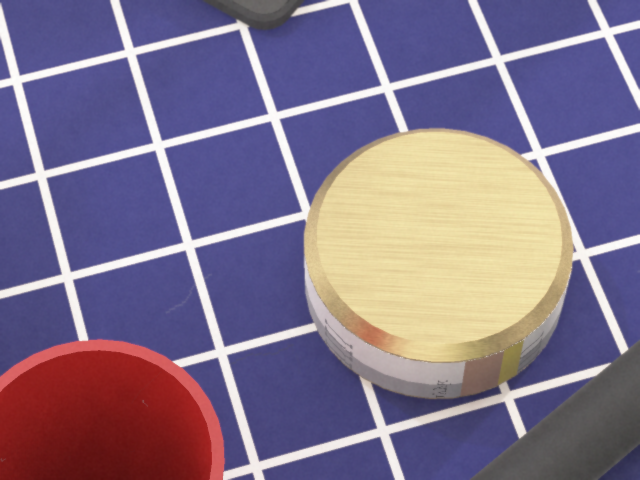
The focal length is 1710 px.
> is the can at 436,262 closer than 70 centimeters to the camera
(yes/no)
yes
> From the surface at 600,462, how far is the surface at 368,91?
That's roughly 16.5 centimeters.
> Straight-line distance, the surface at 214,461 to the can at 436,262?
Just about 13.8 centimeters.
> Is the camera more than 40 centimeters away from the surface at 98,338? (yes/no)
yes
